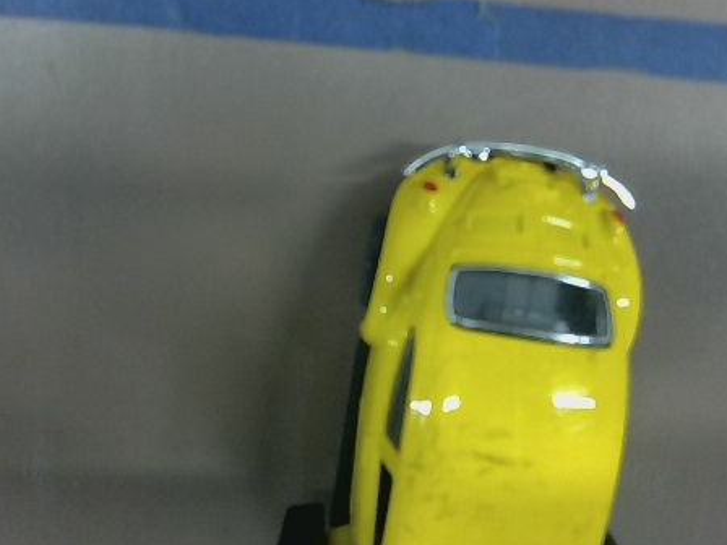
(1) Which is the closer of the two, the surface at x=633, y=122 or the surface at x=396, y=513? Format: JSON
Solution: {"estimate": "surface at x=396, y=513"}
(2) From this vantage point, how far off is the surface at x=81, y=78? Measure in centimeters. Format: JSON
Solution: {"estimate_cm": 14.3}
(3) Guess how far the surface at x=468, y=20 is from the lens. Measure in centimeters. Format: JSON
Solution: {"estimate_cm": 13.8}
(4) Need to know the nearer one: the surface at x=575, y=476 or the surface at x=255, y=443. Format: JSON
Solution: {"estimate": "surface at x=575, y=476"}
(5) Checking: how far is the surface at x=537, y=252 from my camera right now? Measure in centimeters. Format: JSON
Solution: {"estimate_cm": 11.9}
